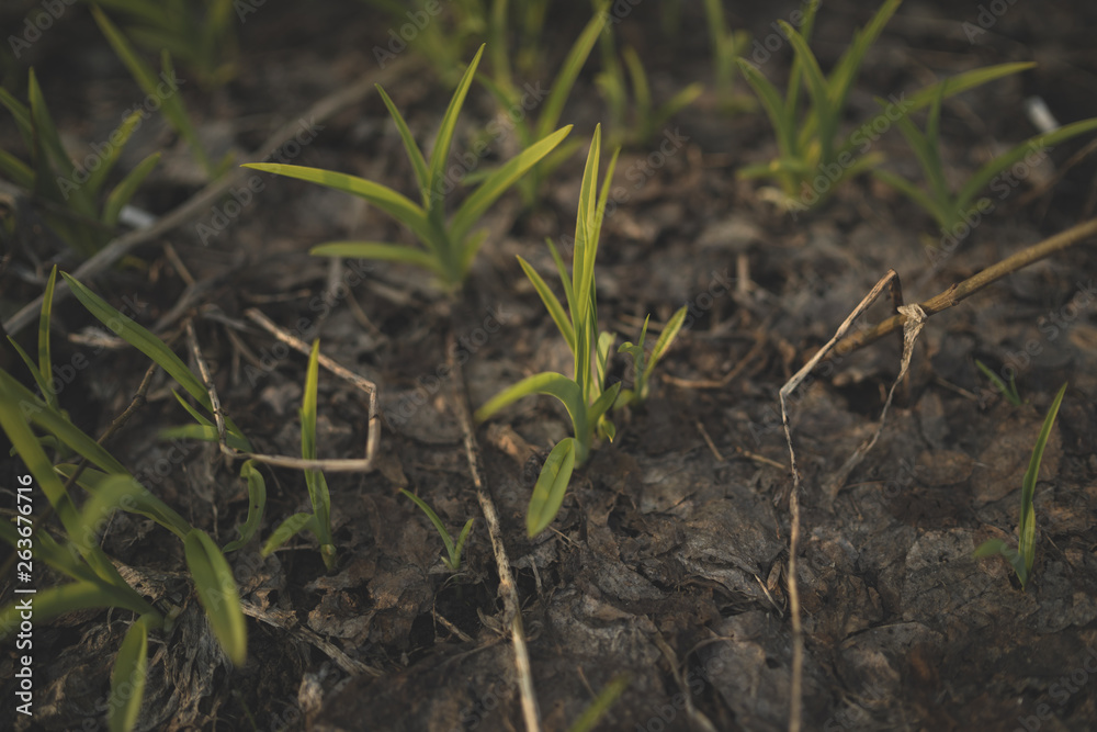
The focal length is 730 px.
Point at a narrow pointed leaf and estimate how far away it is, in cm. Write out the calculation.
Position in the image: (217, 594)
Opposite edges: (194, 529), (242, 664)
Apparent size = √((242 − 194)² + (664 − 529)²) = 143 px
Real size ≈ 4.1 cm
Distance = focal length × real size / apparent size = 730 × 4.1 / 143 = 20.9 cm
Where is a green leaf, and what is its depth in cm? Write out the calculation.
Position in the image: (1031, 487)
Opposite edges: (1022, 586), (1064, 384)
Apparent size = √((1064 − 1022)² + (586 − 384)²) = 206 px
Real size ≈ 6.2 cm
Distance = focal length × real size / apparent size = 730 × 6.2 / 206 = 22.0 cm
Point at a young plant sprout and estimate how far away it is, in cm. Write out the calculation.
Position in the image: (585, 352)
Opposite edges: (542, 530), (598, 125)
Apparent size = √((598 − 542)² + (530 − 125)²) = 409 px
Real size ≈ 13.4 cm
Distance = focal length × real size / apparent size = 730 × 13.4 / 409 = 23.9 cm
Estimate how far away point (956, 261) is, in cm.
31.8
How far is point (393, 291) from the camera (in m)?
0.33
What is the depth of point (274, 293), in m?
0.32
